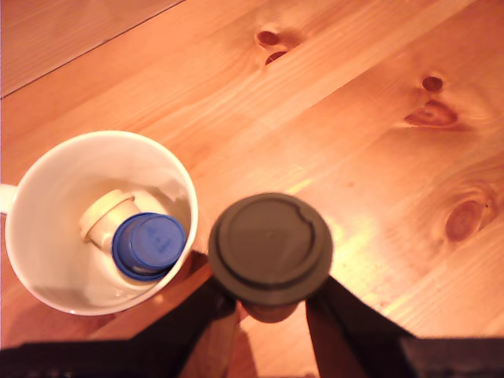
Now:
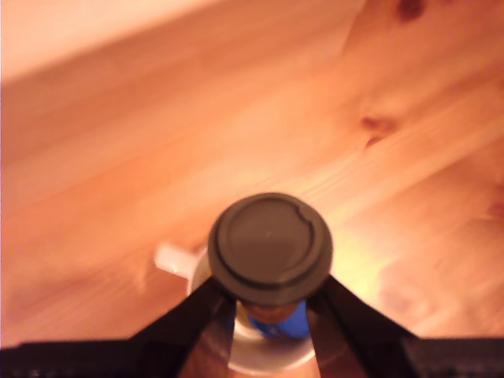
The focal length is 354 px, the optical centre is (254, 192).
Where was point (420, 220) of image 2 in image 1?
[331, 138]
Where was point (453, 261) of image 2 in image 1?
[371, 178]
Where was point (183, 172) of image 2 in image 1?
[49, 113]
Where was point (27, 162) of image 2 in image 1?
out of view
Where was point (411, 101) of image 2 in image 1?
[314, 9]
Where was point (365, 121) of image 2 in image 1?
[263, 36]
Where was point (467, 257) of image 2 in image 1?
[385, 171]
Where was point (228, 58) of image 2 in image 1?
out of view
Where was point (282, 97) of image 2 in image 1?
[164, 17]
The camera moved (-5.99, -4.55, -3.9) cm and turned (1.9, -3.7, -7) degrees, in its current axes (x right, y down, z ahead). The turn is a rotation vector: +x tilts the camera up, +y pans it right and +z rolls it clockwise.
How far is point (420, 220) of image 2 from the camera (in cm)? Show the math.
Same point in image 1: (331, 138)
Lens distortion: small
Without the rotation = (331, 138) rotated by (-1.9, 3.7, 7) degrees = (360, 160)
Shift in x = 360 − 420 = -60 px
Pixels from centre = 360 − 254 = 106 px
Depth = (focal length × move right − pixels from centre × move ahead) ÷ shift = (354 × (-5.99) − 106 × (-3.9)) ÷ (-60) = (-2120.46 − (-413.4)) ÷ (-60) = -1707.06 ÷ (-60) = 28.5 cm
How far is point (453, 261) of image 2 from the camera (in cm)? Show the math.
Same point in image 1: (371, 178)
Lens distortion: small
Without the rotation = (371, 178) rotated by (-1.9, 3.7, 7) degrees = (397, 206)
Shift in x = 397 − 453 = -56 px
Pixels from centre = 397 − 254 = 143 px
Depth = (focal length × move right − pixels from centre × move ahead) ÷ shift = (354 × (-5.99) − 143 × (-3.9)) ÷ (-56) = (-2120.46 − (-557.7)) ÷ (-56) = -1562.76 ÷ (-56) = 27.9 cm
